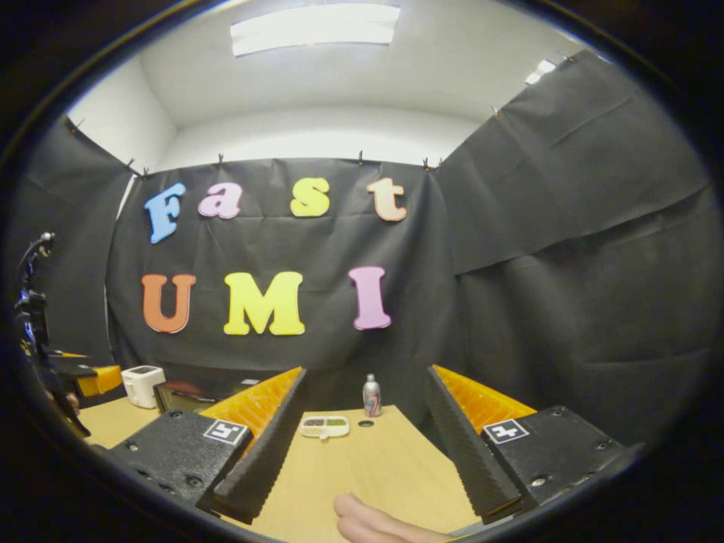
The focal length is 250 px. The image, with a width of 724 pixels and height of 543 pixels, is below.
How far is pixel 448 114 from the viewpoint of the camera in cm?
204.4

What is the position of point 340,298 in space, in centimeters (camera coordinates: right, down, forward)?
(-9.8, 13.9, 110.3)

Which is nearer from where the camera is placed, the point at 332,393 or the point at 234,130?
the point at 332,393

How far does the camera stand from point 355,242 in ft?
3.872

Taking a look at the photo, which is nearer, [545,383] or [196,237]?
[545,383]

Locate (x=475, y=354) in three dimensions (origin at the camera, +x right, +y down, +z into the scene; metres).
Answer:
(0.547, 0.452, 1.015)

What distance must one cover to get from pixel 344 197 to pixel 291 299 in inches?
26.10

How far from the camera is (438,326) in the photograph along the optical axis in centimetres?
113.4

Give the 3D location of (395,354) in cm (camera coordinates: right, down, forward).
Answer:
(16.0, 44.4, 108.7)

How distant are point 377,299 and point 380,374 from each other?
1.325 ft

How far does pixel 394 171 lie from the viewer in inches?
53.44

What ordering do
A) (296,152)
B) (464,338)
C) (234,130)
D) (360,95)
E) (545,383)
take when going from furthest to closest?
(360,95) > (234,130) > (296,152) > (464,338) > (545,383)

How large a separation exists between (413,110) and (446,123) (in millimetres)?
387

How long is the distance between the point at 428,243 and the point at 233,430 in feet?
4.198

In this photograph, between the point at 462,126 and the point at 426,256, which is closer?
the point at 426,256

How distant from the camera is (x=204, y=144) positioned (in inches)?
53.40

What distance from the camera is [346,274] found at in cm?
114.5

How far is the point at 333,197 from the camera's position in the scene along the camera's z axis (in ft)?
4.067

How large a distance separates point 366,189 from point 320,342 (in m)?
0.931

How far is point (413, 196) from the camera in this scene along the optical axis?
1.316 meters

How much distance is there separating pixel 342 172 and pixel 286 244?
0.585 meters

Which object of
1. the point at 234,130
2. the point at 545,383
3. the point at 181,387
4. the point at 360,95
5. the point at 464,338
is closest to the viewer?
the point at 545,383

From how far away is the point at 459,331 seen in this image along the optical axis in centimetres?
113.6
